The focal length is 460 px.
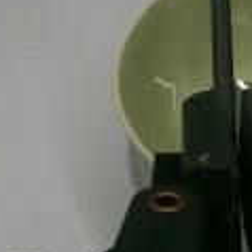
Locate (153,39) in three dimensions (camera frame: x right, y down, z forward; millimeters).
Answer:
(13, -39, 206)

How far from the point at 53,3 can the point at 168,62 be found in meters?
0.14

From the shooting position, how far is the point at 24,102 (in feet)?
0.92

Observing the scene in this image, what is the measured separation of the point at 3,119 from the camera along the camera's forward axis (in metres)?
0.28

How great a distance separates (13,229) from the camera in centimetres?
23.8

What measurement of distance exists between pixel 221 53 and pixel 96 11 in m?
0.22

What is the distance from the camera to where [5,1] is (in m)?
0.34

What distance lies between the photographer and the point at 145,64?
8.05 inches

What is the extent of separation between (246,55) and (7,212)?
5.74 inches

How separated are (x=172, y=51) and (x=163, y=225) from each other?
6.39 inches

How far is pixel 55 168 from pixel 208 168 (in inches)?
7.33

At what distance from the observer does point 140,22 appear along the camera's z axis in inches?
7.81

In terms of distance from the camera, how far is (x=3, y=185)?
0.25 metres

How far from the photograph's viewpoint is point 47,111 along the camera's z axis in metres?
0.27

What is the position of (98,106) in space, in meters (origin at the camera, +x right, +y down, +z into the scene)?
(-0.015, -0.011, 0.267)

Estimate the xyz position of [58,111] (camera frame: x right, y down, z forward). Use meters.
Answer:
(-0.038, -0.009, 0.272)

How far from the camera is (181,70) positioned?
225mm
